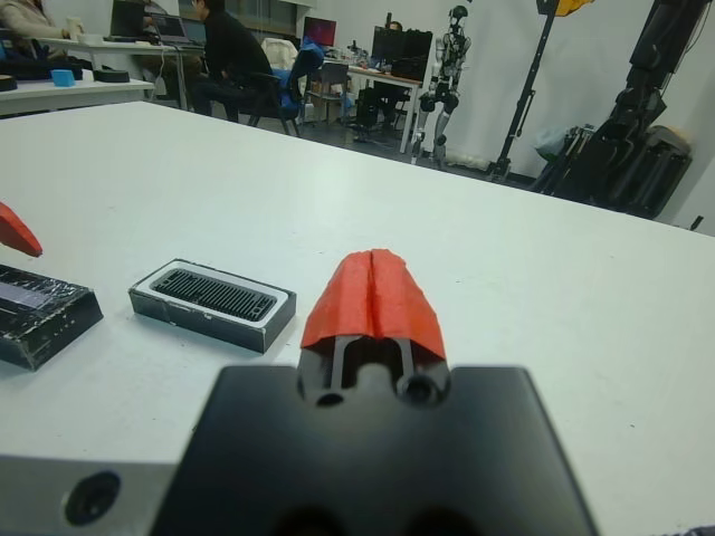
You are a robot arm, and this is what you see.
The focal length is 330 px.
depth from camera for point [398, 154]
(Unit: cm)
Roughly 325.0 centimetres.

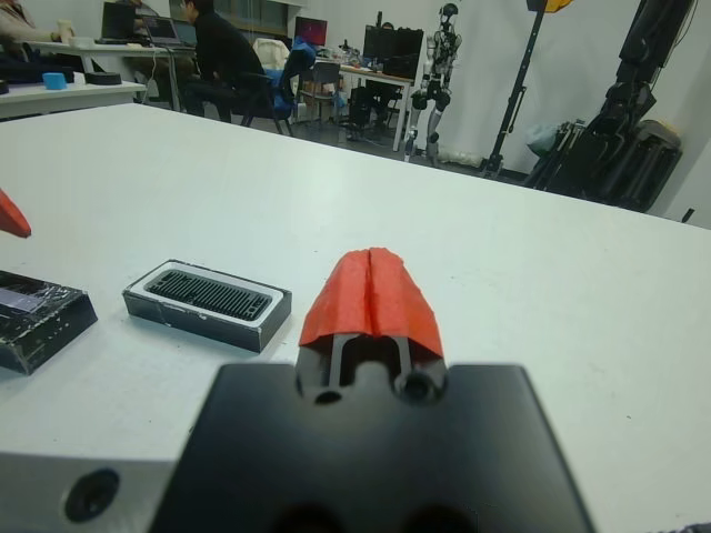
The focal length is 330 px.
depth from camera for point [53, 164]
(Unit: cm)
Roughly 44.6 centimetres.

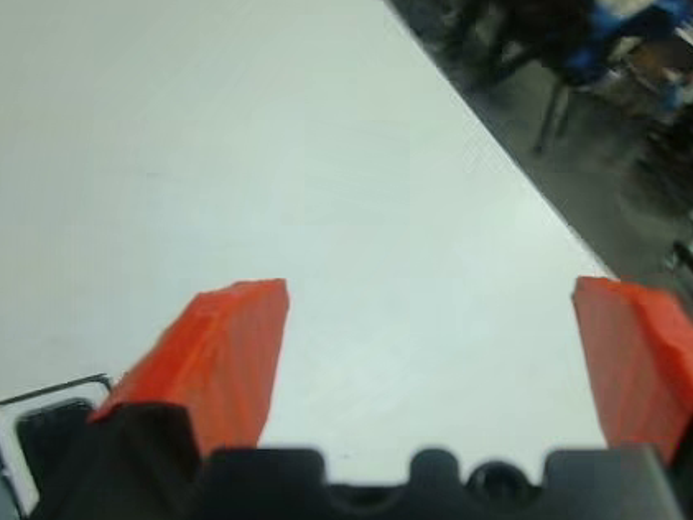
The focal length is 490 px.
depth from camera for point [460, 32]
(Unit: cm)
Roughly 266.8 centimetres.

